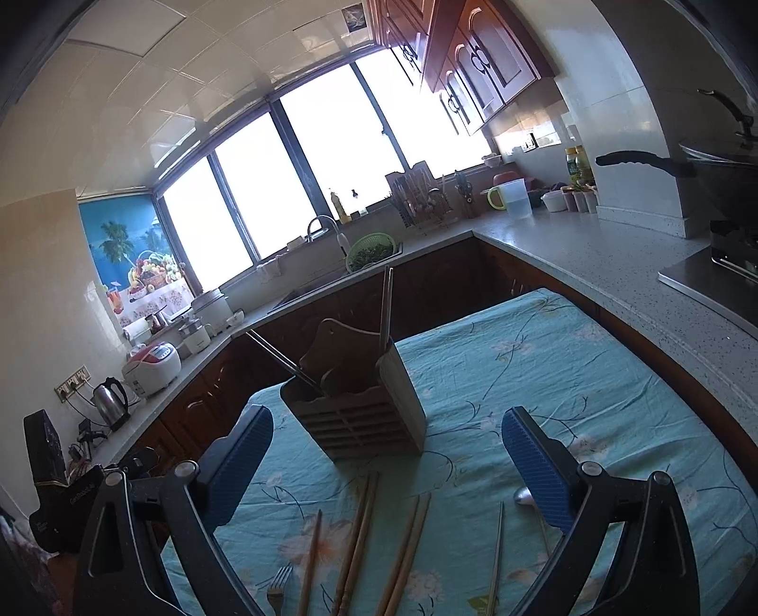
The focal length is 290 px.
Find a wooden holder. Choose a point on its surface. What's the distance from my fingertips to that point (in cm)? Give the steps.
Where the fingertips would meet: at (387, 404), depth ≈ 12.9 cm
Wooden holder: at (369, 411), depth ≈ 31.4 cm
Ahead = object depth − fingertip depth = 31.4 − 12.9 = 18.5 cm
Right of the fingertips ≈ -1.8 cm
Down from the fingertips ≈ 6.0 cm
Distance = √(ahead² + right² + down²) = √(18.5² + (-1.8)² + 6.0²) = 19.5 cm
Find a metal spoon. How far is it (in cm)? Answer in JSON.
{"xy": [522, 497], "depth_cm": 21.4}
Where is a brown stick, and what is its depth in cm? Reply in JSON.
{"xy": [317, 527], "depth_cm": 27.7}
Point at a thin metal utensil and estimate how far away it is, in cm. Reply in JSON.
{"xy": [498, 546], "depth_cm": 18.3}
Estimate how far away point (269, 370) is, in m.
1.594
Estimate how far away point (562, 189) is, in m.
0.805
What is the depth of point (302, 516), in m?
0.298
